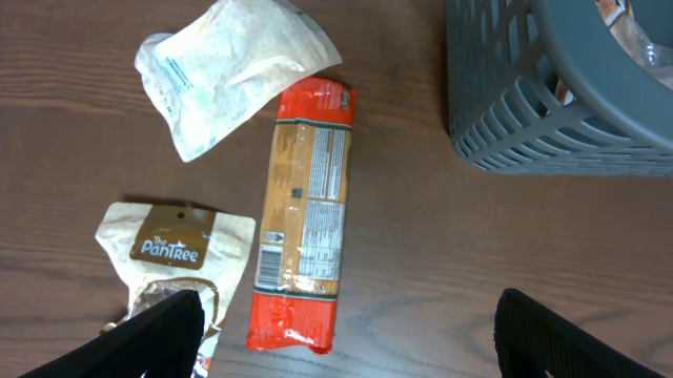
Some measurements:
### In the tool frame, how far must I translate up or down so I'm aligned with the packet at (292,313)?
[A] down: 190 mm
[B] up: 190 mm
[A] down: 190 mm

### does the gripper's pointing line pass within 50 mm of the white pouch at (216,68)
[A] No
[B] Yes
[A] No

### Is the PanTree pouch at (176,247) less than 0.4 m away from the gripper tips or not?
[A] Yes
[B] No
[A] Yes

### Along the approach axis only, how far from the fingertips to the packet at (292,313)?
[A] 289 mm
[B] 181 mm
[B] 181 mm

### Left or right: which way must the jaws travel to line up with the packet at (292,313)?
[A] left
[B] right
[A] left

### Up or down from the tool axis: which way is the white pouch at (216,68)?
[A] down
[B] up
[B] up

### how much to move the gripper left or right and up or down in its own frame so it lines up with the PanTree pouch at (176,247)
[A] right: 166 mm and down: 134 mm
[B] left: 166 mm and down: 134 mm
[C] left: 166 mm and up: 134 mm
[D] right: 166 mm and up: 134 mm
[B] left: 166 mm and down: 134 mm

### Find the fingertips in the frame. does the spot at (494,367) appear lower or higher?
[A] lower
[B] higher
[A] lower

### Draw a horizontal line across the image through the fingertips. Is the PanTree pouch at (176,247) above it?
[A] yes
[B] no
[A] yes

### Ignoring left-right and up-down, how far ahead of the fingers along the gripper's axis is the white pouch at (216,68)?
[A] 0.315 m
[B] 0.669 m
[A] 0.315 m

